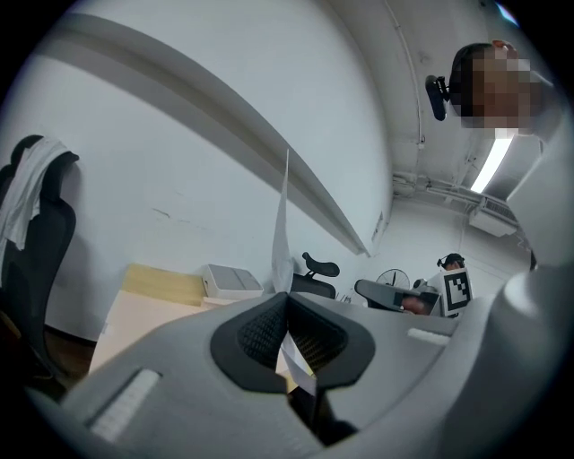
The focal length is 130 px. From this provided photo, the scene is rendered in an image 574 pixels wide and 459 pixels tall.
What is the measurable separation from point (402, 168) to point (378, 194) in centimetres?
120.0

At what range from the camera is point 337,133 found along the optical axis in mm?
757

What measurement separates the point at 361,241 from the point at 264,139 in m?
1.84

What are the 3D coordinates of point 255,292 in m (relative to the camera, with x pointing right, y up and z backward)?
(-0.154, -0.322, -0.620)

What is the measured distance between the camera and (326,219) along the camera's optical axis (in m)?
1.27

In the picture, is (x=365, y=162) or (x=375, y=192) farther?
(x=375, y=192)

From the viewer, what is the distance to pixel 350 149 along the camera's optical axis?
36.02 inches

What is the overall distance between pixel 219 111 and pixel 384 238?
3797 mm

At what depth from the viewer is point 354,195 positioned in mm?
1175

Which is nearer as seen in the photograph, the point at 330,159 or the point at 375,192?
the point at 330,159

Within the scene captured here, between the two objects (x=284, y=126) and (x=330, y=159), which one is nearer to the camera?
(x=284, y=126)

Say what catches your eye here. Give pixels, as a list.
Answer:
- sheet (282,234)

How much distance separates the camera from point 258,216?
76.1cm

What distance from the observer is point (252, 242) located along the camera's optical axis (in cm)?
78.3

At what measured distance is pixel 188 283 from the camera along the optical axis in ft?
1.71

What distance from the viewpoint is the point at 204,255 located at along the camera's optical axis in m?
0.61

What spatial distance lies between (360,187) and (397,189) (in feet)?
8.79

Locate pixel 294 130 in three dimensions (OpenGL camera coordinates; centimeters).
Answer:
(3.7, 44.8, -54.5)
